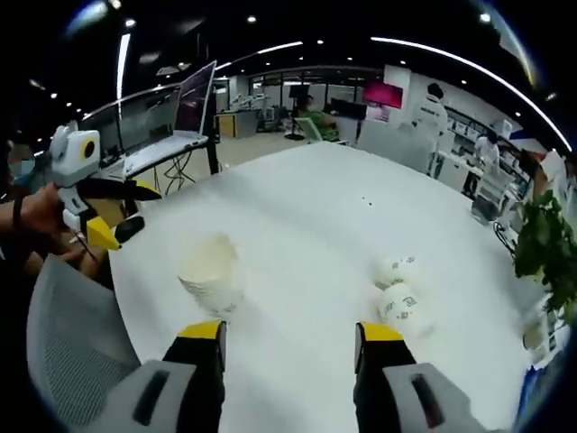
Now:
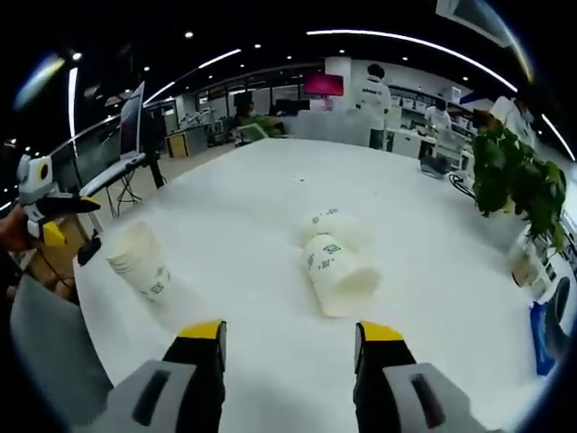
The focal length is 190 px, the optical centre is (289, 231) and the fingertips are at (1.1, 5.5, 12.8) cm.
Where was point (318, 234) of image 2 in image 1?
[396, 280]
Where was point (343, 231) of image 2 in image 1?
[414, 280]
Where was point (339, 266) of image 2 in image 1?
[414, 320]
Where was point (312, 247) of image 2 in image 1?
[392, 294]
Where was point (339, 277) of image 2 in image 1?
[413, 329]
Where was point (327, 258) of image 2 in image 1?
[406, 310]
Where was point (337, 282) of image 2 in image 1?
[411, 333]
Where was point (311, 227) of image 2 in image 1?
[389, 271]
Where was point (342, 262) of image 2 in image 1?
[416, 317]
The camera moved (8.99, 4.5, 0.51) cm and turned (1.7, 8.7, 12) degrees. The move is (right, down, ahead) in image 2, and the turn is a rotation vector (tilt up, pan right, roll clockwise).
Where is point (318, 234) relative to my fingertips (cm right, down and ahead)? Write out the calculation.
Match in image 1: (396, 280)
Lens distortion: too large to triangulate
Depth by eye ≈ 26.5 cm
Right of the camera = (x - centre x) × depth / focal length = (318 - 289) × 26.5 / 190 = 4.0 cm
Down from the camera = (y - centre y) × depth / focal length = (234 - 231) × 26.5 / 190 = 0.4 cm
Offset = (right, down, depth) - fingertips = (4.0, 0.4, 26.5) - (1.1, 5.5, 12.8) = (2.9, -5.1, 13.7) cm
Between the fingers? no
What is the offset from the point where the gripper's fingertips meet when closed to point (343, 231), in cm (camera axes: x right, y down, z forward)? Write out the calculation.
Match in image 1: (414, 280)
Lens distortion: too large to triangulate
Depth by eye ≈ 25.0 cm
Right of the camera ≈ 7.3 cm
Down from the camera ≈ 0.0 cm
Offset = (right, down, depth) - fingertips = (7.3, 0.0, 25.0) - (1.1, 5.5, 12.8) = (6.2, -5.5, 12.2) cm
Between the fingers? no
